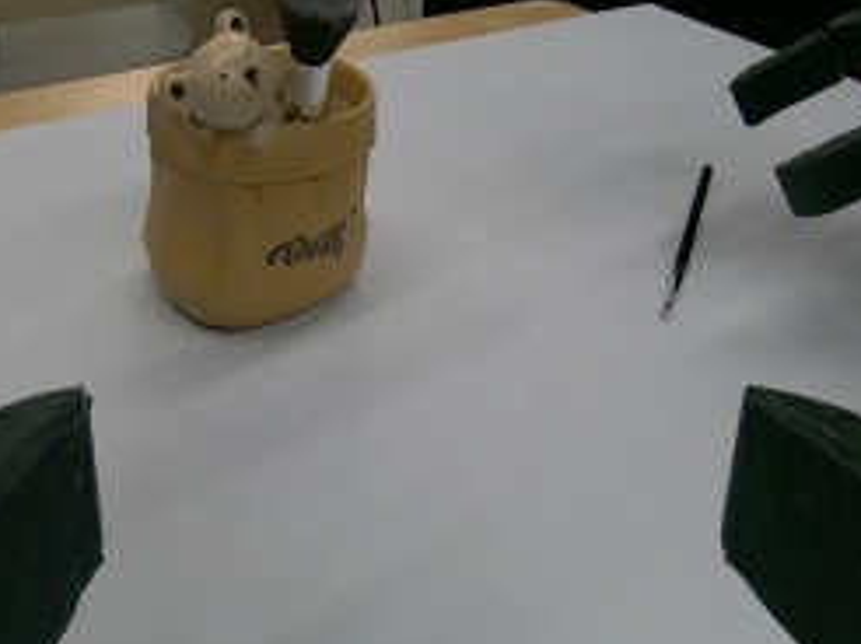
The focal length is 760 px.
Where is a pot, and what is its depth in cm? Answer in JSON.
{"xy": [260, 201], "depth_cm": 24.8}
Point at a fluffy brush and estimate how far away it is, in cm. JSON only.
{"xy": [316, 15], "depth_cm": 18.4}
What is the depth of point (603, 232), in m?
0.354
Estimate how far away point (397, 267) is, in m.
0.322
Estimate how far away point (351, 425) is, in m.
0.252
